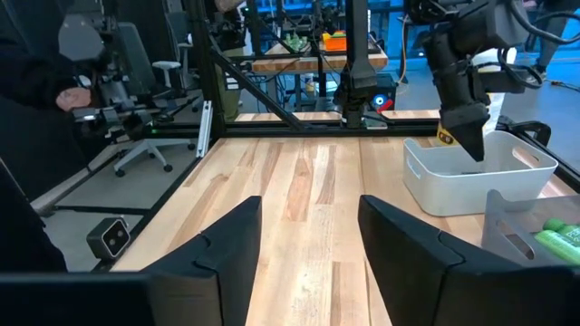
how to center the jaws on the green tube at <556, 244>? left or right, up or down, how much
No need to be exact. 32 cm to the right and 17 cm down
Robot, how far forward along the gripper's pointing direction is the green tube at <556, 244> from your fingertips? No need to be exact. around 21 cm
